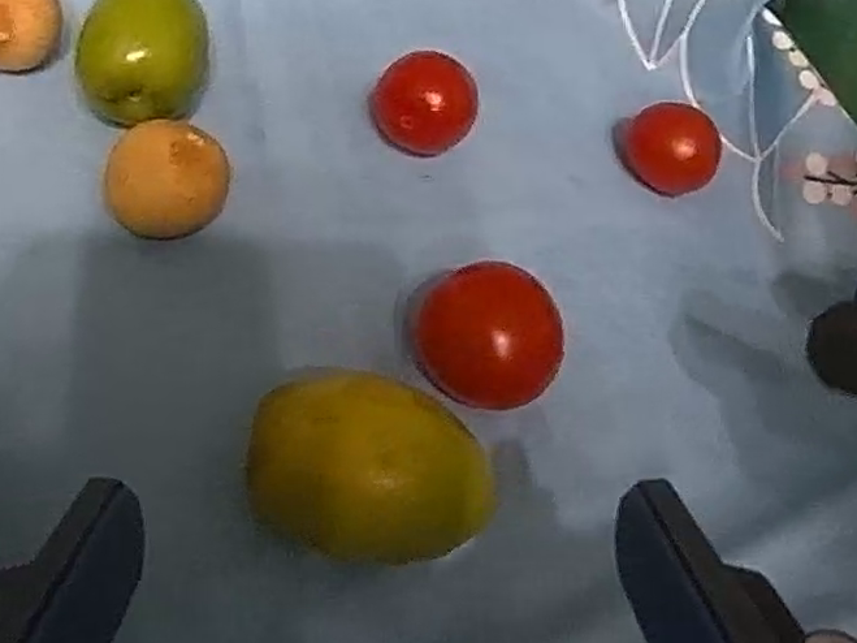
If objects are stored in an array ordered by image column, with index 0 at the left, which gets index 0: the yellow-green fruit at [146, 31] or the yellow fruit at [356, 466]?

The yellow-green fruit.

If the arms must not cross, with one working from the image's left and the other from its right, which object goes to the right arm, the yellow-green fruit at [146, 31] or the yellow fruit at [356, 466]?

The yellow fruit.

